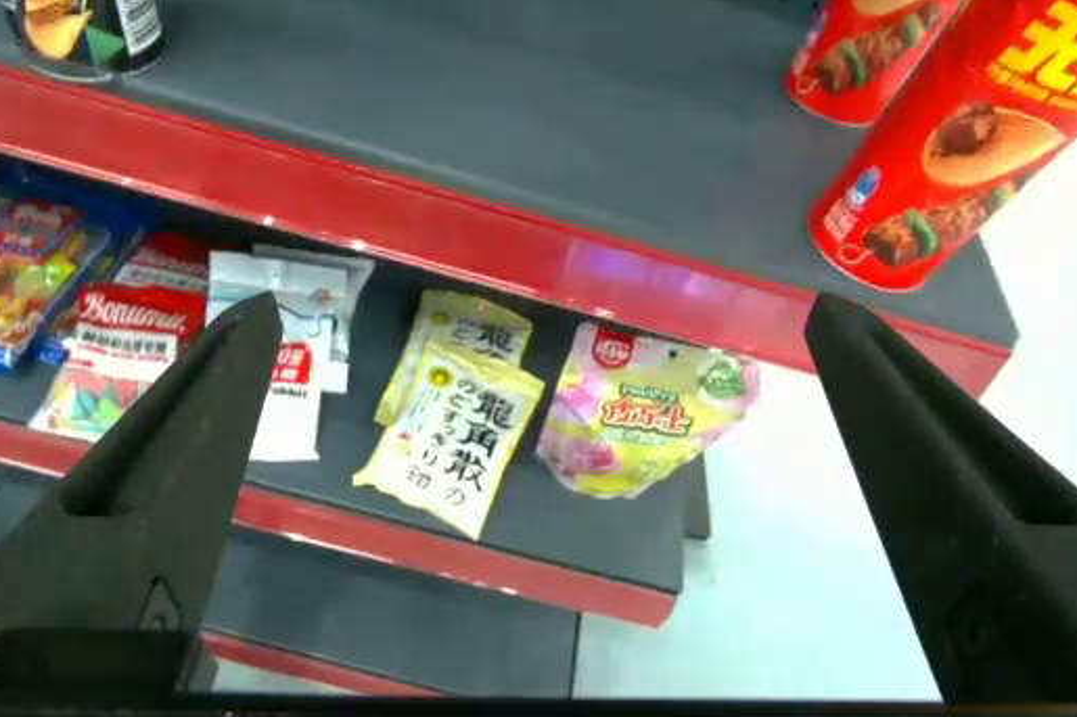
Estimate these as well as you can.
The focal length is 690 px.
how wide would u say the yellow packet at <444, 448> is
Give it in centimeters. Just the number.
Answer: 12.1
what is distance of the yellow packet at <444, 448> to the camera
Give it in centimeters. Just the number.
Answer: 68.9
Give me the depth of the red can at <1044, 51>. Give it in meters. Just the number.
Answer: 0.250
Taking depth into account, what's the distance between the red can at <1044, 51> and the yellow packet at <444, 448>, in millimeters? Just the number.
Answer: 546
